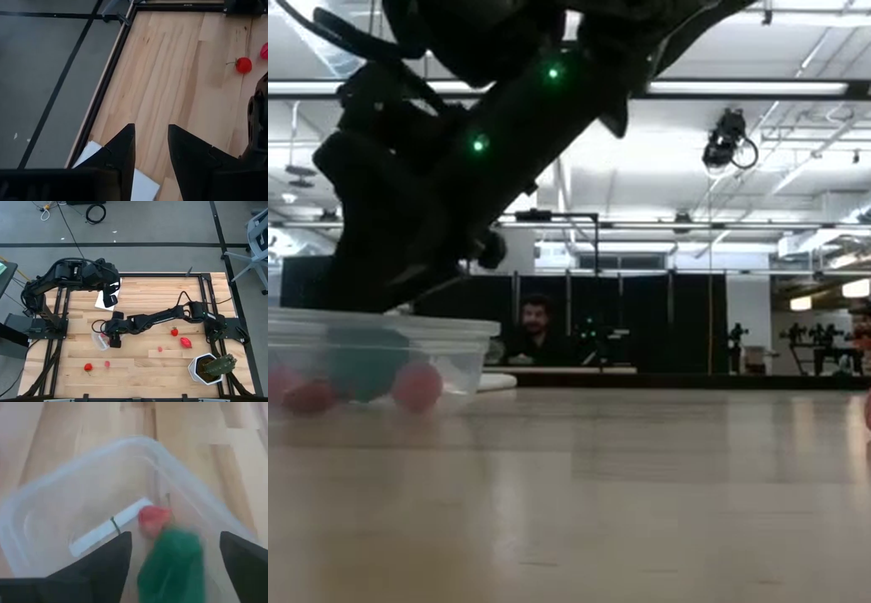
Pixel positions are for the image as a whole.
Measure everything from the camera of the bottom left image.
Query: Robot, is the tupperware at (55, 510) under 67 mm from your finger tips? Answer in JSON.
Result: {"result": false}
